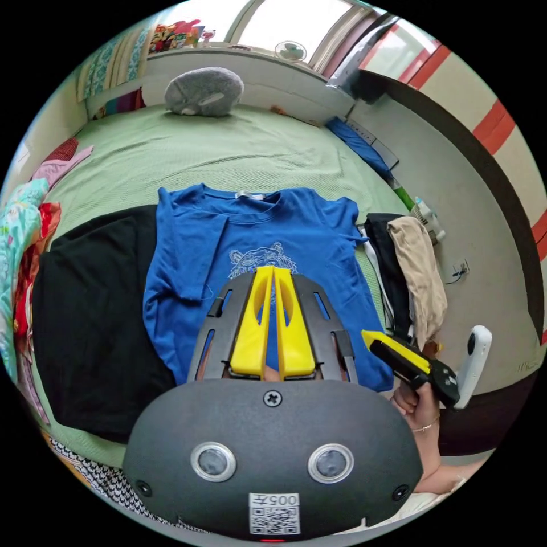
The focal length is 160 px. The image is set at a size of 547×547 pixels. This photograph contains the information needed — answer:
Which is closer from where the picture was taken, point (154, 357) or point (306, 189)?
point (154, 357)

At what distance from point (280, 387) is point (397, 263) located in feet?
1.726

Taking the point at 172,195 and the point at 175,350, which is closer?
the point at 175,350

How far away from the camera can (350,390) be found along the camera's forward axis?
4.7 cm

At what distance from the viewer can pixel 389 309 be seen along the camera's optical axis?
41.8cm

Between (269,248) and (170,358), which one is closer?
(170,358)

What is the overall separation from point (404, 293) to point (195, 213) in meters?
0.618

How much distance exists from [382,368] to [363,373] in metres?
0.080

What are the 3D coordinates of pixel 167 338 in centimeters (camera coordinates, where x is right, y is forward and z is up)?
(-19.9, 24.4, -11.3)

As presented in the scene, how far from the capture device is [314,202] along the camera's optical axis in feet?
1.570

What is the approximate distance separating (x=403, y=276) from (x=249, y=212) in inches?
19.08

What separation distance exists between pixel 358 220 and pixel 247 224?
0.445m

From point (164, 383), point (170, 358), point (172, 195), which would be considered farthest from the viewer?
point (172, 195)

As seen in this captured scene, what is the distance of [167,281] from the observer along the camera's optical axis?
0.268 metres

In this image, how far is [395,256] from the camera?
416 mm

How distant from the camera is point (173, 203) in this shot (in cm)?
32.6

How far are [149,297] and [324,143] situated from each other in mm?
1358

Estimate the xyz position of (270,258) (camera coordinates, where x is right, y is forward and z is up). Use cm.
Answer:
(-1.2, 38.6, 4.7)

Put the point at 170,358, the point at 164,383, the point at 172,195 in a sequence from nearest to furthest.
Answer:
1. the point at 164,383
2. the point at 170,358
3. the point at 172,195

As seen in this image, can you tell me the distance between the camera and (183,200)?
340mm

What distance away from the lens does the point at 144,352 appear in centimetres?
19.0

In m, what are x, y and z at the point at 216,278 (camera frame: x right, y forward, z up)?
(-0.124, 0.322, -0.003)

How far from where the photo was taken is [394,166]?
1021mm
